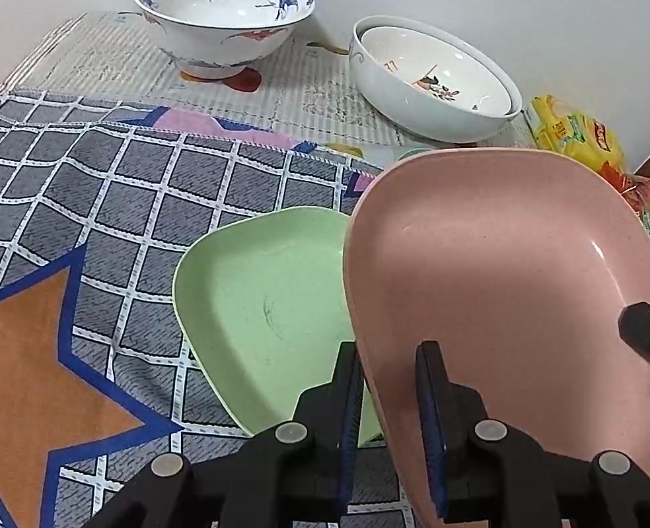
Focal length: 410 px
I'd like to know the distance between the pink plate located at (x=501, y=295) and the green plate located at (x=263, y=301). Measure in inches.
Estimated: 6 in.
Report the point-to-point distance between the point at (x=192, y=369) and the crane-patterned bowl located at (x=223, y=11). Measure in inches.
Roughly 15 in.
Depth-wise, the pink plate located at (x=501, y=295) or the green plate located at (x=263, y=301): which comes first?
Pretty sure it's the pink plate.
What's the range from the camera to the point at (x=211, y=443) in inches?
About 7 in from the camera.
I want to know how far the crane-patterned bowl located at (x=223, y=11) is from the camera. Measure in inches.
The camera is 15 in from the crane-patterned bowl located at (x=223, y=11).
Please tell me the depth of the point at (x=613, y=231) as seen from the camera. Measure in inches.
Roughly 6 in.
